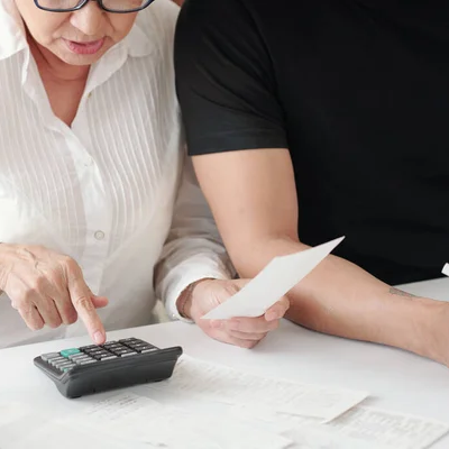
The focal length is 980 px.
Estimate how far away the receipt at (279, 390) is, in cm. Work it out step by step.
Edge pixels: (173, 372), (350, 409)
Real size ≈ 22.2 cm
Apparent size = √((350 − 173)² + (409 − 372)²) = 181 px
Depth = focal length × real size / apparent size = 980 × 22.2 / 181 = 120.2 cm
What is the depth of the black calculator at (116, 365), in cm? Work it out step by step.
Edge pixels: (48, 377), (182, 350)
Real size ≈ 17.1 cm
Apparent size = √((182 − 48)² + (377 − 350)²) = 137 px
Depth = focal length × real size / apparent size = 980 × 17.1 / 137 = 122.3 cm
